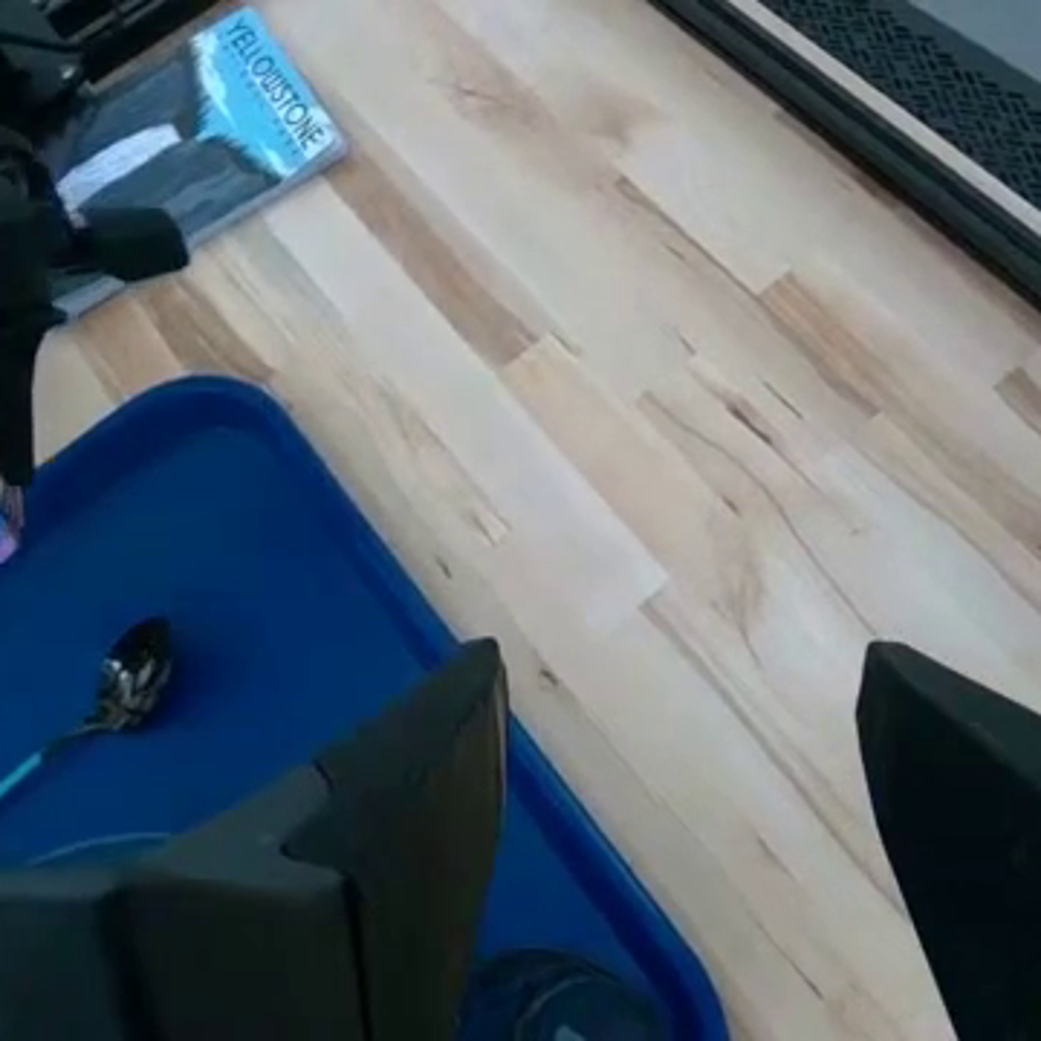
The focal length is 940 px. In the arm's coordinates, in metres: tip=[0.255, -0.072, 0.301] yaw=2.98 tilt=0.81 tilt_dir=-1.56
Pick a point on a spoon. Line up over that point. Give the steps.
Spoon: pixel (134, 669)
Where the gripper would land: (764, 892)
Gap right in the picture ~ -0.289 m
Gap up in the picture ~ 0.101 m
Picture right, in the arm's axes = (cos(yaw), sin(yaw)) = (cos(2.98), sin(2.98)) = (-0.987, 0.161)
Picture up, in the arm's axes = (-sin(yaw), cos(yaw)) = (-0.161, -0.987)
Move = gap right * picture right + gap up * picture up = -0.289 * (-0.987, 0.161) + 0.101 * (-0.161, -0.987) = (0.269, -0.146) m
Target = tip + move = (0.255, -0.072) + (0.269, -0.146) = (0.524, -0.218) m
Distance to move = sqrt(0.269**2 + (-0.146)**2) = 0.306 m
Lined up before moving (within 0.02 m)? 0.306 >= 0.02, so no
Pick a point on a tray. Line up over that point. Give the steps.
Tray: pixel (198, 524)
Where the gripper would land: (764, 892)
Gap right in the picture ~ -0.280 m
Gap up in the picture ~ 0.182 m
Picture right, in the arm's axes = (cos(yaw), sin(yaw)) = (cos(2.98), sin(2.98)) = (-0.987, 0.161)
Picture up, in the arm's axes = (-sin(yaw), cos(yaw)) = (-0.161, -0.987)
Move = gap right * picture right + gap up * picture up = -0.280 * (-0.987, 0.161) + 0.182 * (-0.161, -0.987) = (0.247, -0.225) m
Target = tip + move = (0.255, -0.072) + (0.247, -0.225) = (0.502, -0.297) m
Distance to move = sqrt(0.247**2 + (-0.225)**2) = 0.334 m
Lined up before moving (within 0.02 m)? 0.334 >= 0.02, so no
